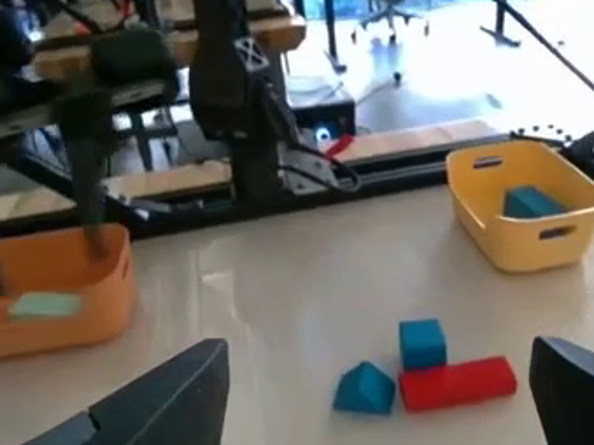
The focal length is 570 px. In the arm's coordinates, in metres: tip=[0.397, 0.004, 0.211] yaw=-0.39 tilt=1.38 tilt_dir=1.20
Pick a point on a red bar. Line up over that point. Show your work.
Red bar: at (458, 382)
Spot straight below the gripper: below the picture
Offset right in the picture ≈ 0.049 m
Offset up in the picture ≈ 0.200 m
Picture right, in the arm's axes = (cos(yaw), sin(yaw)) = (cos(-0.39), sin(-0.39)) = (0.925, -0.380)
Picture up, in the arm's axes = (-sin(yaw), cos(yaw)) = (0.380, 0.925)
Move = offset right × picture right + offset up × picture up = 0.049 × (0.925, -0.380) + 0.200 × (0.380, 0.925) = (0.121, 0.166) m
New position = tip + move = (0.397, 0.004) + (0.121, 0.166) = (0.518, 0.170) m
Distance to move = √(0.121² + 0.166²) = 0.205 m
Lined up to begin with (within 0.02 m)? 0.205 ≥ 0.02, so no
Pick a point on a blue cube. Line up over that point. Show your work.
Blue cube: at (423, 340)
Spot straight below the gripper: below the picture
Offset right in the picture ≈ 0.028 m
Offset up in the picture ≈ 0.223 m
Picture right, in the arm's axes = (cos(yaw), sin(yaw)) = (cos(-0.39), sin(-0.39)) = (0.925, -0.380)
Picture up, in the arm's axes = (-sin(yaw), cos(yaw)) = (0.380, 0.925)
Move = offset right × picture right + offset up × picture up = 0.028 × (0.925, -0.380) + 0.223 × (0.380, 0.925) = (0.111, 0.196) m
New position = tip + move = (0.397, 0.004) + (0.111, 0.196) = (0.508, 0.200) m
Distance to move = √(0.111² + 0.196²) = 0.225 m
Lined up to begin with (within 0.02 m)? 0.225 ≥ 0.02, so no
